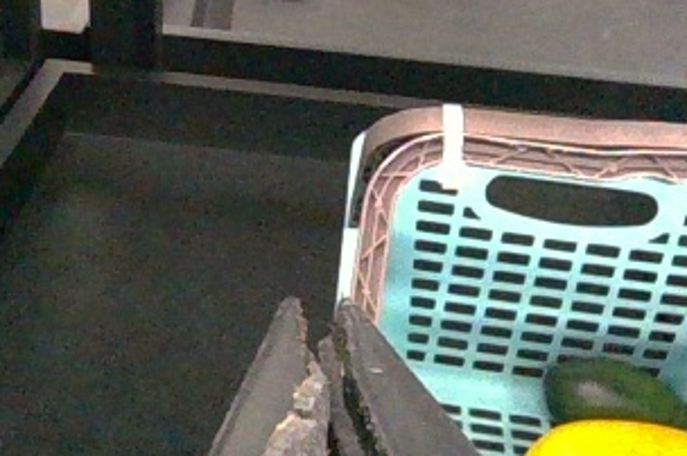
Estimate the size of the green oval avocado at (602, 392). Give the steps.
Real size ≈ 8.0 cm
Edges: (545, 389), (676, 396)
Apparent size = √((676 − 545)² + (396 − 389)²) = 131 px
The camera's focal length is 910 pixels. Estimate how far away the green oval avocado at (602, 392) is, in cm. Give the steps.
Distance = focal length × real size / apparent size = 910 × 8.0 / 131 = 55.6 cm
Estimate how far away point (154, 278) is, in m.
0.734
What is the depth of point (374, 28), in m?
1.172
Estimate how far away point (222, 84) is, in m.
0.896
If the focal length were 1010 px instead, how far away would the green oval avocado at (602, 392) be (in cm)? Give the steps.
Distance = focal length × real size / apparent size = 1010 × 8.0 / 131 = 61.7 cm
